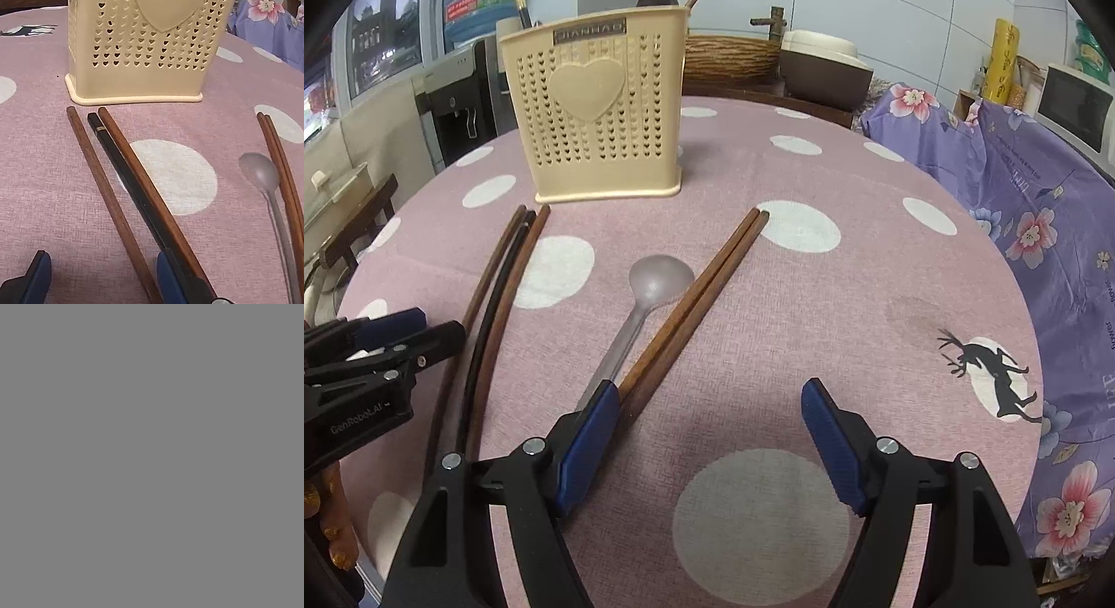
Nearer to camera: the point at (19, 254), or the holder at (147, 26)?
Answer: point at (19, 254)
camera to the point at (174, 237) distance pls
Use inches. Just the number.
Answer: 5.5
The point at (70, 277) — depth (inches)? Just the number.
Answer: 4.5
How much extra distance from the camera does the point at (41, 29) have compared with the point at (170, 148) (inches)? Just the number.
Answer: 6.7
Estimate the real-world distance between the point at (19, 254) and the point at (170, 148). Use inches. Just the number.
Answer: 5.1
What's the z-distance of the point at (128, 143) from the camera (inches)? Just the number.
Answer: 7.6
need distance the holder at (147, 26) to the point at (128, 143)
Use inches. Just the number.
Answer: 3.7
